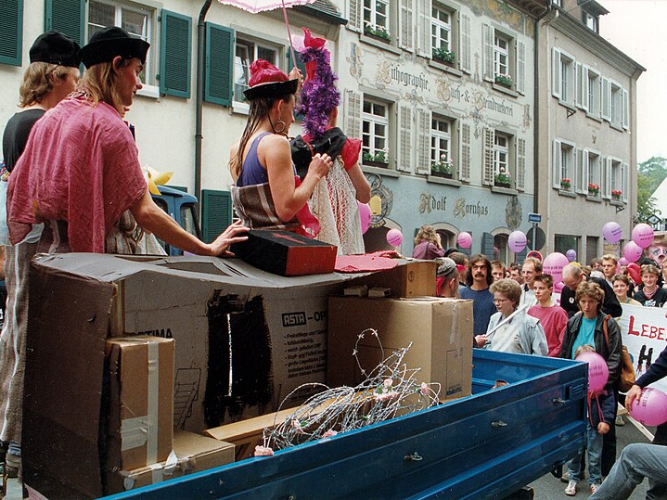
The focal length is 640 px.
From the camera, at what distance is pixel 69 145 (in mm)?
1998

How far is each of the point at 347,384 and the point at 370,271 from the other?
60cm

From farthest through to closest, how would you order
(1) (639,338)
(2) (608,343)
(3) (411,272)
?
(1) (639,338)
(2) (608,343)
(3) (411,272)

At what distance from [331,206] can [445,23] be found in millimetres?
14928

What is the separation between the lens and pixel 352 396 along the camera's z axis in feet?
7.66

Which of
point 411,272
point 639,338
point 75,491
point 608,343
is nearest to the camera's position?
point 75,491

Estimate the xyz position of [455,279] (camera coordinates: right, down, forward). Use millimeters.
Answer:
(938, 229, 4958)

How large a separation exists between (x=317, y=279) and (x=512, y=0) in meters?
18.9

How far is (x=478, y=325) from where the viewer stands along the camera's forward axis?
5.86m

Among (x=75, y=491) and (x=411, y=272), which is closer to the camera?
(x=75, y=491)

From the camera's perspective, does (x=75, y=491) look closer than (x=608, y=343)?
Yes

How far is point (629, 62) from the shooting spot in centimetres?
2617

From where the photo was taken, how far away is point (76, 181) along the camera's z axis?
1.99 meters

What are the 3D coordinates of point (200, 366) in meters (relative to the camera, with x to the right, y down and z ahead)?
(-0.47, 0.41, 2.27)

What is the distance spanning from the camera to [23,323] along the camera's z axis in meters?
2.11

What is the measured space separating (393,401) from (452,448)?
0.88 feet

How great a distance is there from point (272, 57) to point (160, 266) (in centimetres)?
1126

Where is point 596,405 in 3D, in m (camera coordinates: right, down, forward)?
(2.07, 1.22, 5.03)

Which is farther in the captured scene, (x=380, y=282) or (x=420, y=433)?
(x=380, y=282)

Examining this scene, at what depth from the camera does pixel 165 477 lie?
5.49 feet

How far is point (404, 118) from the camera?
1516cm

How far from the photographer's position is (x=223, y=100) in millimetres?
11266

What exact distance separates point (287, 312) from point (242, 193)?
1.83 ft
